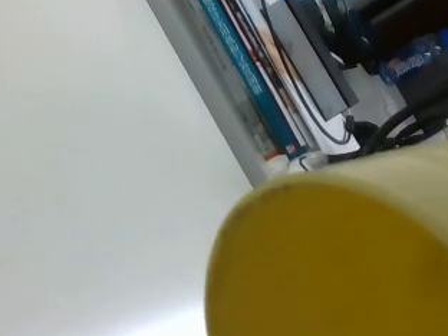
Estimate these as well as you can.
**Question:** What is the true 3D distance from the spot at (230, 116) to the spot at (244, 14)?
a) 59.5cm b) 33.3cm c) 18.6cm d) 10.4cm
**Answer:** d

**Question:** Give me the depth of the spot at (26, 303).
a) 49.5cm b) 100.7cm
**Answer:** a

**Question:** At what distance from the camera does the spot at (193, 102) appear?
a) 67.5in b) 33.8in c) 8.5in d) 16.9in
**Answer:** b

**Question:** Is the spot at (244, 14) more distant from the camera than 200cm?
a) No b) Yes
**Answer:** a

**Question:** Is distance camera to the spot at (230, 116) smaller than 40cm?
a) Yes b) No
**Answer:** b

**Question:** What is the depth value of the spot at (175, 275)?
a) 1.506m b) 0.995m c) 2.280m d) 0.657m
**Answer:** d

